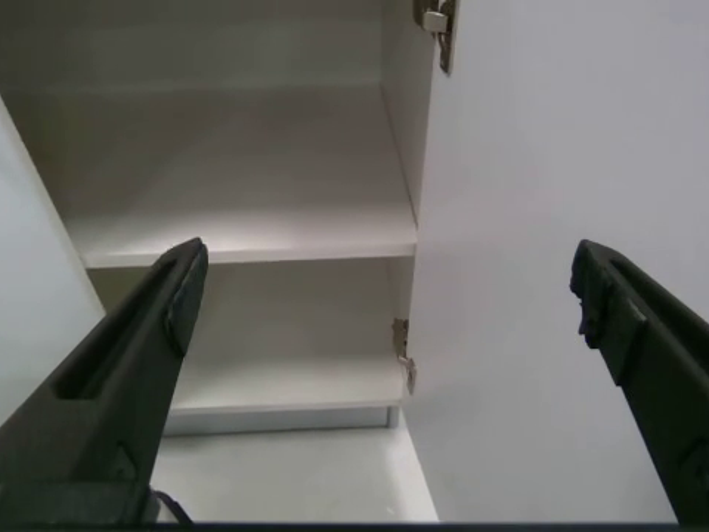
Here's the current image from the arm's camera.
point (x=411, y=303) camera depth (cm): 60.4
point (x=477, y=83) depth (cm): 32.8
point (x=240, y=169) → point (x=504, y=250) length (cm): 43.3
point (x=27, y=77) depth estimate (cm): 84.0
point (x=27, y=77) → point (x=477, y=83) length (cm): 85.9
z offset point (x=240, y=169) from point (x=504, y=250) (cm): 32.8
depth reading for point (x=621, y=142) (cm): 20.2
